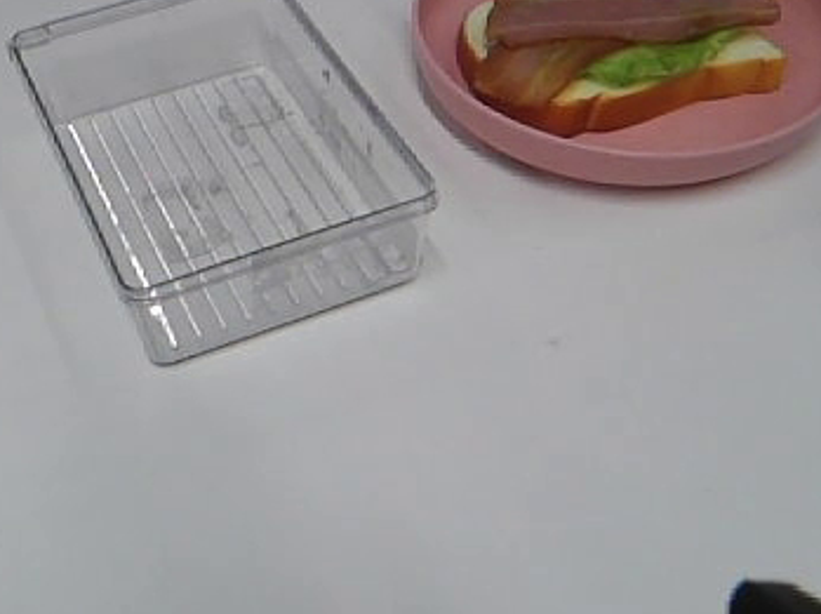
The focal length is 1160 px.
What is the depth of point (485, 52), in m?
0.559
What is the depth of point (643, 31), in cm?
54.7
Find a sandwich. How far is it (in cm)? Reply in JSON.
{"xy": [622, 29], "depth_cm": 54.7}
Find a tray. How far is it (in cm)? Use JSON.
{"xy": [222, 161], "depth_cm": 55.3}
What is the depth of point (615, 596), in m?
0.395
